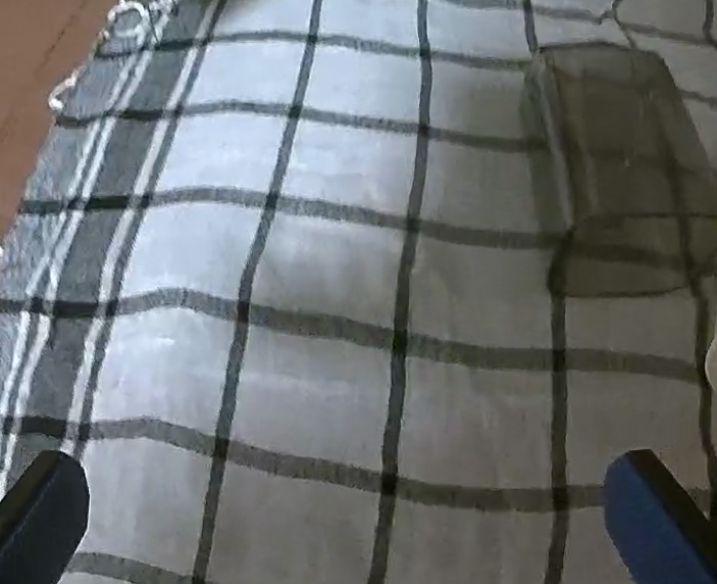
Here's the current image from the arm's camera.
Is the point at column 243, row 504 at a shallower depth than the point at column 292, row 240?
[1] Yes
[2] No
1
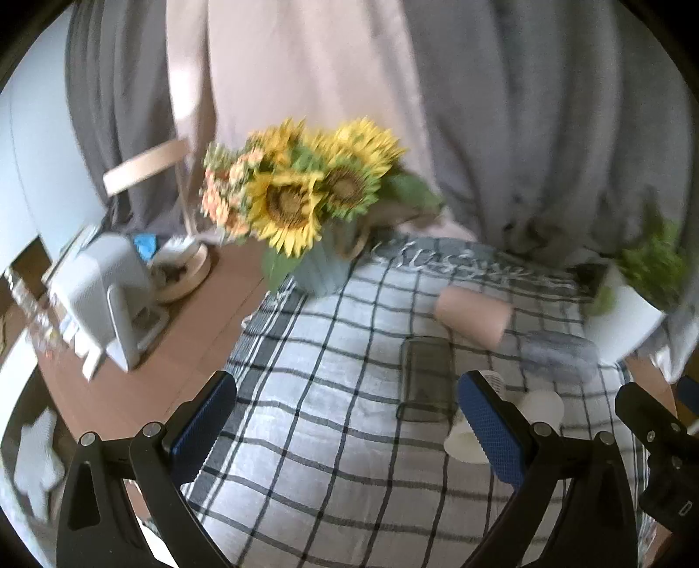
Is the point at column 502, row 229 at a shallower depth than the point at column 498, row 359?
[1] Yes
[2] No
2
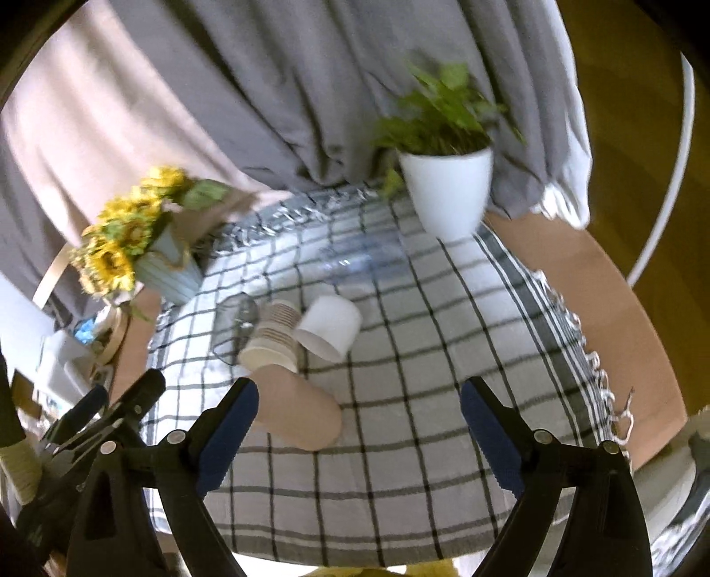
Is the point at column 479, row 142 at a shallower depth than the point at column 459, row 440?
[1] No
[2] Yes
1
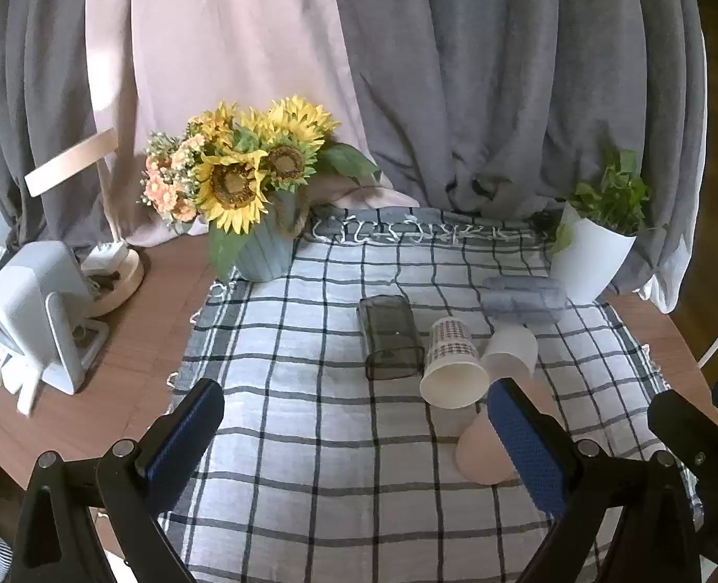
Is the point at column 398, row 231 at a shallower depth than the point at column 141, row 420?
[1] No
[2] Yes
1
